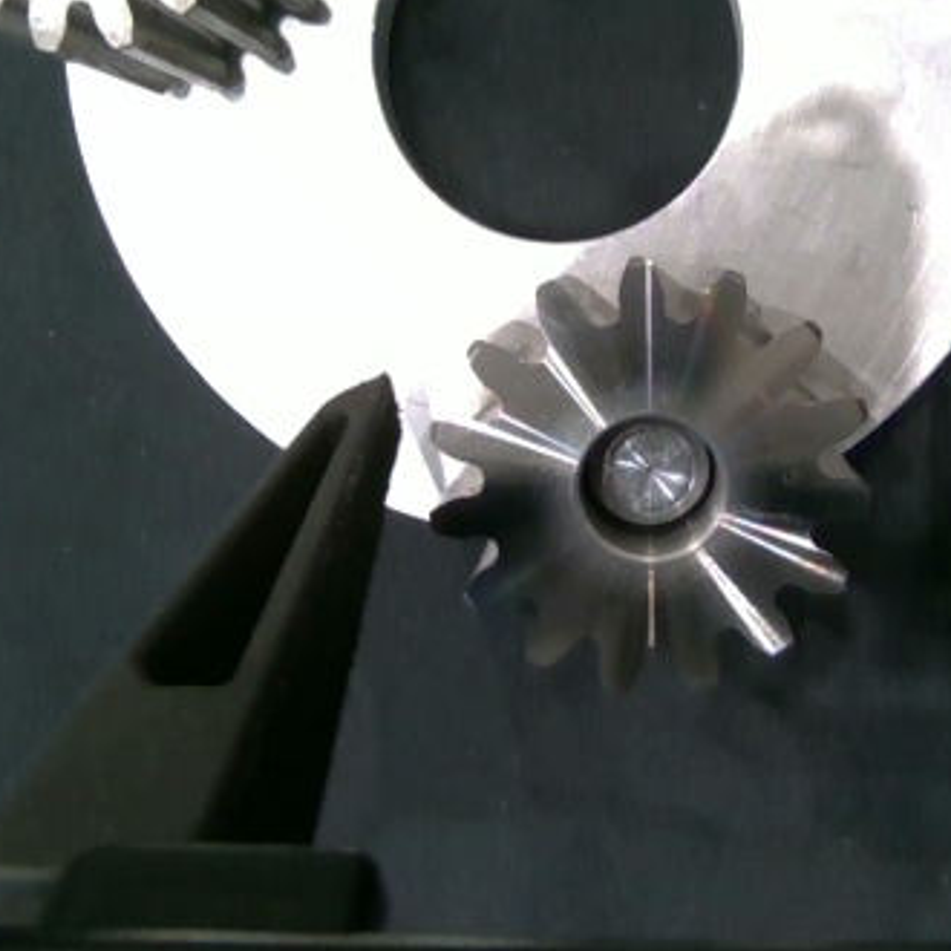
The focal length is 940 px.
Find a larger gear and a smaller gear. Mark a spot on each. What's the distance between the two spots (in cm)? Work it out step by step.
Larger gear: at (655, 476), depth ≈ 11.0 cm
Smaller gear: at (151, 1), depth ≈ 10.6 cm
Offset across the image ≈ 7.9 cm
Depth offset = 11.0 − 10.6 = 0.4 cm
Distance = √(offset across the image² + depth offset²) = √(7.9² + 0.4²) = 7.9 cm
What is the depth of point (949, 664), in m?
0.15
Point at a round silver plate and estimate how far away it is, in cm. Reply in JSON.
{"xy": [318, 275], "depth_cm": 13.7}
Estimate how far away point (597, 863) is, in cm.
15.7
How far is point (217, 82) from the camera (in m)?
0.12
